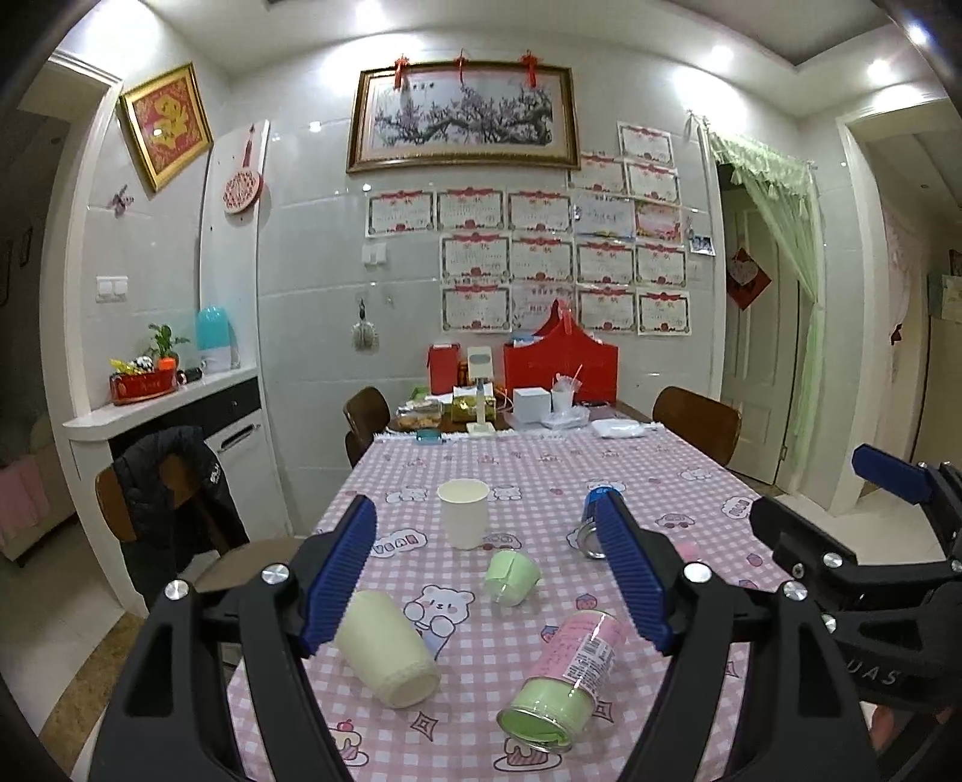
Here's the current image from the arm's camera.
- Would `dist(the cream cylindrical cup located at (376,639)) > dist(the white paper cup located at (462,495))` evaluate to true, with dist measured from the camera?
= no
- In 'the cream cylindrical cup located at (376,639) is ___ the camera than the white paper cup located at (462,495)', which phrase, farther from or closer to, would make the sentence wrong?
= farther from
